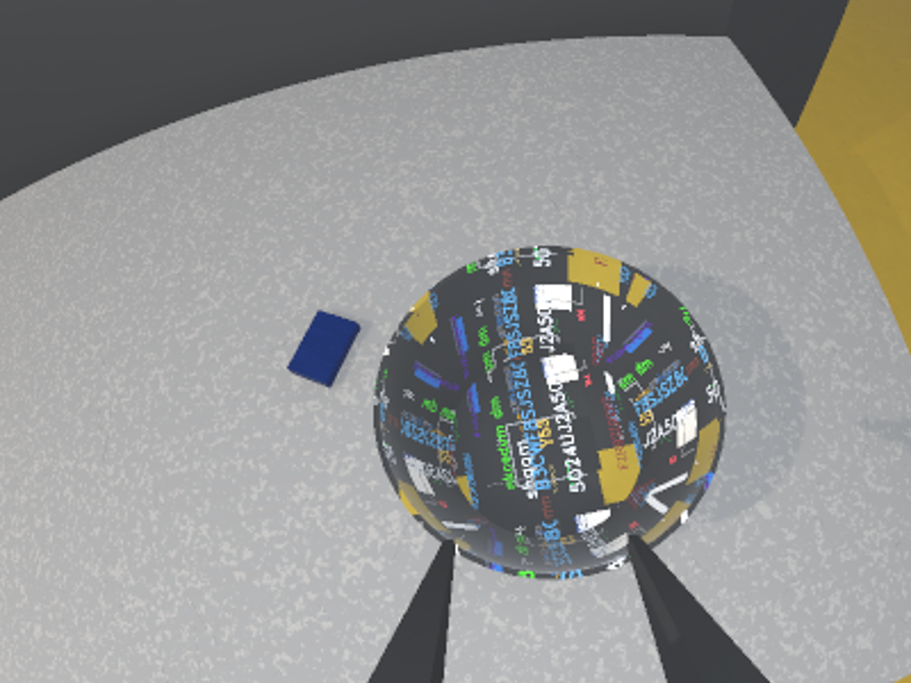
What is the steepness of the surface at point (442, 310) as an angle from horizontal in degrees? 79
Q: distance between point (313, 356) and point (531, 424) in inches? 7
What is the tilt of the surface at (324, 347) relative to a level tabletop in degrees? 0
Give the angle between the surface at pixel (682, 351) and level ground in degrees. 78
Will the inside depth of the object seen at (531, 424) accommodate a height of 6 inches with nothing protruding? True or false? False.
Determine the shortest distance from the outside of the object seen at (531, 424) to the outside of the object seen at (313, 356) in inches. 3
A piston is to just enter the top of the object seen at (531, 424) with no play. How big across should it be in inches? 8
